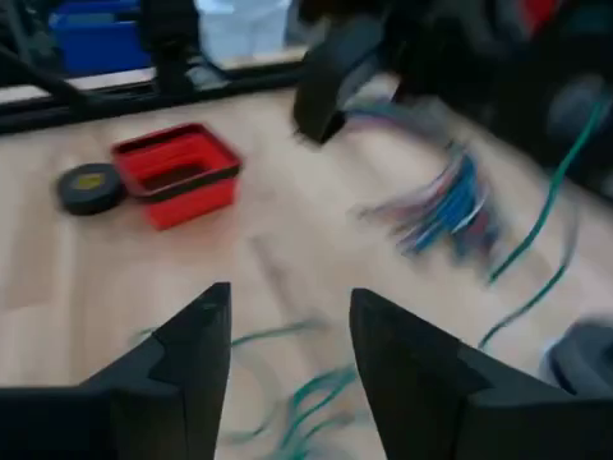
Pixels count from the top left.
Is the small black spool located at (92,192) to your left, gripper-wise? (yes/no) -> yes
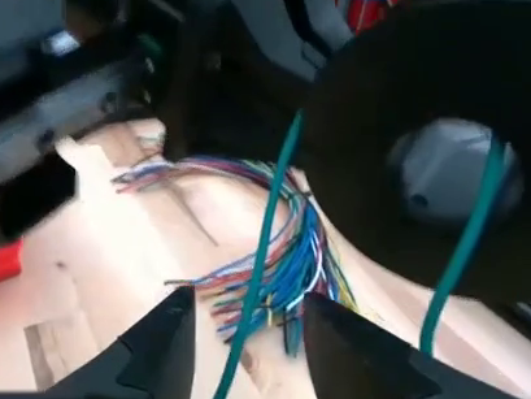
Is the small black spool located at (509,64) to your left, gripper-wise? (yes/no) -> no
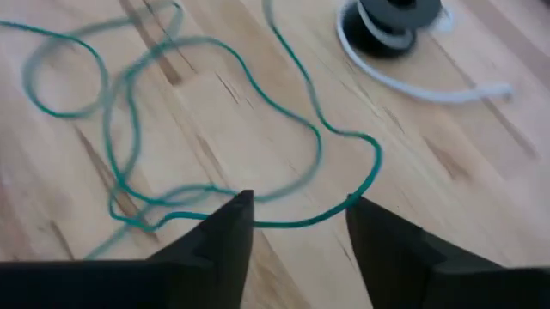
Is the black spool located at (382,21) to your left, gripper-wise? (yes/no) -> no
